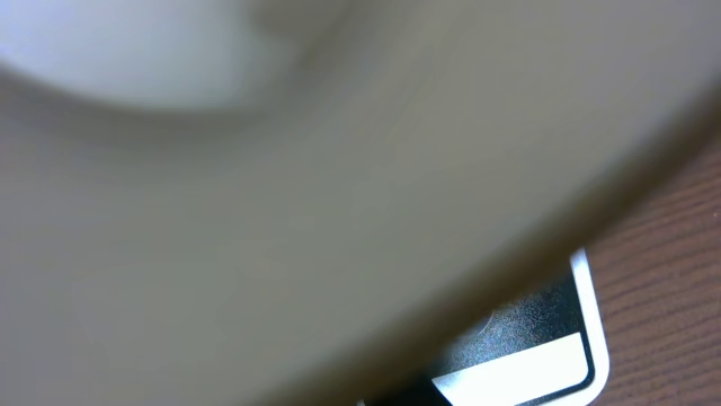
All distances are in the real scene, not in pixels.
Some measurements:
From point (496, 343), how far is point (491, 337)? Reply in plain English. 2 mm
Please tell me the depth of point (657, 382) as seen from the camera. Reply in plain English. Approximately 115 mm.
Estimate the camera's range to point (491, 337). Reply in plain English. 97 mm, roughly.
